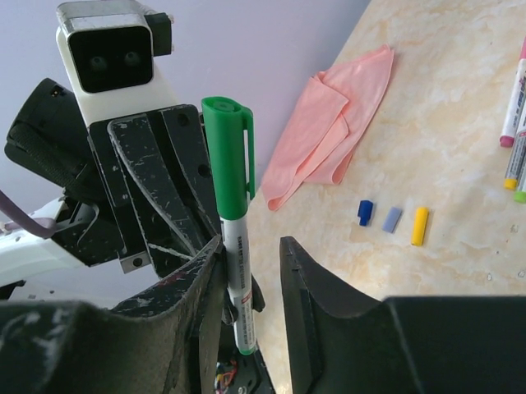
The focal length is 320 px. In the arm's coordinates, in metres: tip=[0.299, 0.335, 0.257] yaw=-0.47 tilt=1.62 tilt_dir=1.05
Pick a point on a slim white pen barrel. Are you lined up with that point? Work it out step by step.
Slim white pen barrel: at (234, 229)
Going straight down, the gripper lands at: (497, 352)
Error right in the image: about 0.019 m (measured parallel to the ground, though from here the point appears left of the landing spot)
Error up in the image: about -0.015 m (measured parallel to the ground, though from here the point appears above the landing spot)
Image right, in the arm's axes = (cos(yaw), sin(yaw)) = (cos(-0.47), sin(-0.47)) = (0.892, -0.453)
Image up, in the arm's axes = (-sin(yaw), cos(yaw)) = (0.453, 0.892)
Move = error right * image right + error up * image up = 0.019 * (0.892, -0.453) + (-0.015) * (0.453, 0.892) = (0.010, -0.022) m
Target = tip + move = (0.299, 0.335) + (0.010, -0.022) = (0.309, 0.313) m
Length of the move = sqrt(0.010^2 + (-0.022)^2) = 0.024 m
Lined up (within 0.02 m)? 0.024 >= 0.02, so no
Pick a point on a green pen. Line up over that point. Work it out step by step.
Green pen: at (227, 119)
Going straight down, the gripper lands at: (497, 352)
Error right in the image: about 0.053 m (measured parallel to the ground, though from here the point appears left of the landing spot)
Error up in the image: about -0.010 m (measured parallel to the ground, though from here the point appears above the landing spot)
Image right, in the arm's axes = (cos(yaw), sin(yaw)) = (cos(-0.47), sin(-0.47)) = (0.892, -0.453)
Image up, in the arm's axes = (-sin(yaw), cos(yaw)) = (0.453, 0.892)
Move = error right * image right + error up * image up = 0.053 * (0.892, -0.453) + (-0.010) * (0.453, 0.892) = (0.043, -0.033) m
Target = tip + move = (0.299, 0.335) + (0.043, -0.033) = (0.342, 0.302) m
Length of the move = sqrt(0.043^2 + (-0.033)^2) = 0.054 m
Lined up to begin with (within 0.02 m)? 0.054 >= 0.02, so no
